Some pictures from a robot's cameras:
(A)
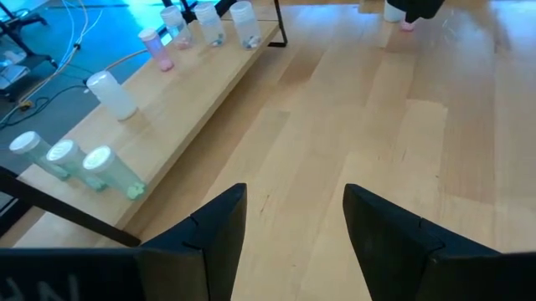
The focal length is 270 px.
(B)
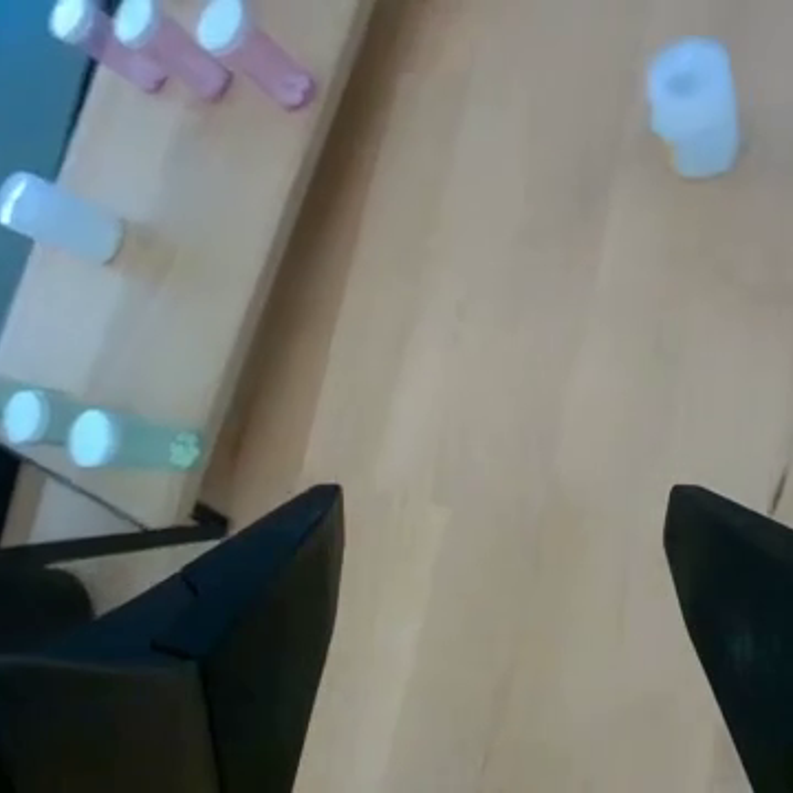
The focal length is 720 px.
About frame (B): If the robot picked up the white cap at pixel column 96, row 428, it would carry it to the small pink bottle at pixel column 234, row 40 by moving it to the right in the frame.
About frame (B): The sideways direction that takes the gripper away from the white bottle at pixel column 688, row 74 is left.
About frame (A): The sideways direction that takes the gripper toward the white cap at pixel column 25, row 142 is left.
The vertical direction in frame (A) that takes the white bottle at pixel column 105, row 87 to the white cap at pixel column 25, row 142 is down.
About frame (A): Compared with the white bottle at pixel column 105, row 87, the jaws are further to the right in the image.
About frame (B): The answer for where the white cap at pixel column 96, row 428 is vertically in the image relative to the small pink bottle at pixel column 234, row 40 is down.
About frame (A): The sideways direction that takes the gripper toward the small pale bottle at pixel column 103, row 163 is left.
